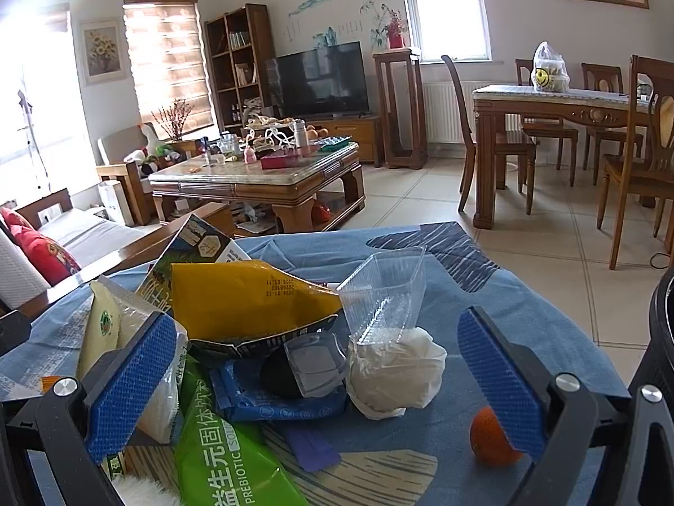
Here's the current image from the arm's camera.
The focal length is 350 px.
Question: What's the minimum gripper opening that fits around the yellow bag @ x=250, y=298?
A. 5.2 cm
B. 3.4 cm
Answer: A

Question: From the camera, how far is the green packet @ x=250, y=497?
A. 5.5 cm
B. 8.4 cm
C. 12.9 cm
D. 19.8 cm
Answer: C

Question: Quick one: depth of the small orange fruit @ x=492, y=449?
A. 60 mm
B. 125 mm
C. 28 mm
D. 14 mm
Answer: B

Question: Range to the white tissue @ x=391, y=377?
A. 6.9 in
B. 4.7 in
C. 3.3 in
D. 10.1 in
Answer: A

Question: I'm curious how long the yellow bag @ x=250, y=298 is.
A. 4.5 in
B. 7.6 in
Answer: A

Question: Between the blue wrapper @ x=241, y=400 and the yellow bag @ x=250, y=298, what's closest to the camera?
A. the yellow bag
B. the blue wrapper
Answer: B

